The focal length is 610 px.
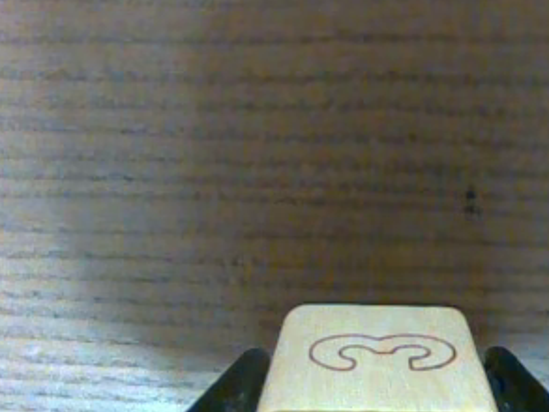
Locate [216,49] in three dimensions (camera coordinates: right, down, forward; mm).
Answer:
(-9, -24, 94)

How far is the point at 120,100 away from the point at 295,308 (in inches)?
1.69

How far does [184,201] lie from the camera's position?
100 millimetres

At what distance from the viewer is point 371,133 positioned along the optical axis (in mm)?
93

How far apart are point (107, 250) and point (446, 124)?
58mm

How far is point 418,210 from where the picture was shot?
0.095m

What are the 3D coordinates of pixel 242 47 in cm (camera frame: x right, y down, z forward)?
(-0.5, -2.4, 9.3)

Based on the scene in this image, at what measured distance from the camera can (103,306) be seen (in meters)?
0.107

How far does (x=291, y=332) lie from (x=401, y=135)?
0.111 ft

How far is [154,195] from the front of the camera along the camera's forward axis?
0.101m

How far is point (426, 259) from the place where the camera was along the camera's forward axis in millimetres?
97

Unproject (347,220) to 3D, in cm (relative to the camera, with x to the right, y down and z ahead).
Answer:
(1.2, 0.2, 9.7)

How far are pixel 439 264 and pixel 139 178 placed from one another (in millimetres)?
50

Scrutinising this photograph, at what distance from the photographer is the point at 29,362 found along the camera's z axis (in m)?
0.111

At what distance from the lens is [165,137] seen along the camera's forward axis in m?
0.098

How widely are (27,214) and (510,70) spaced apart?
3.14 inches

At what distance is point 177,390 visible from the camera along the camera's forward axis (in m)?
0.109

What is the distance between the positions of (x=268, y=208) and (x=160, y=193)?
0.057ft
